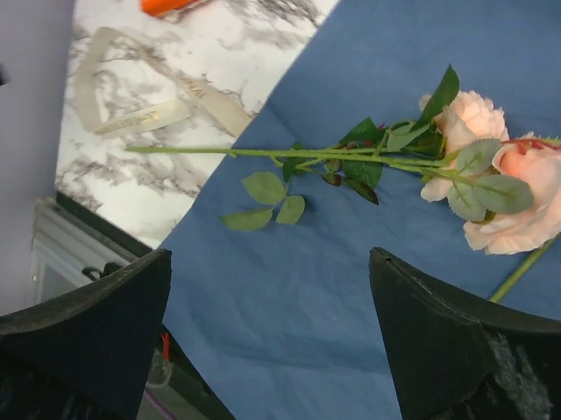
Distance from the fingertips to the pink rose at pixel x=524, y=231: 152 mm.
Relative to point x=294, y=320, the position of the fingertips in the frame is higher.
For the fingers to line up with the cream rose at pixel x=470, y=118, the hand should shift 122 mm to the right.
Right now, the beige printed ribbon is 315 mm from the gripper tips.
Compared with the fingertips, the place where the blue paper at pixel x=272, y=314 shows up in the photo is lower.
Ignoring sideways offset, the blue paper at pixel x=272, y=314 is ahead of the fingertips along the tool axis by 67 mm.
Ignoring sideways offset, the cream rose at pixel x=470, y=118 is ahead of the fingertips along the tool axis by 97 mm.
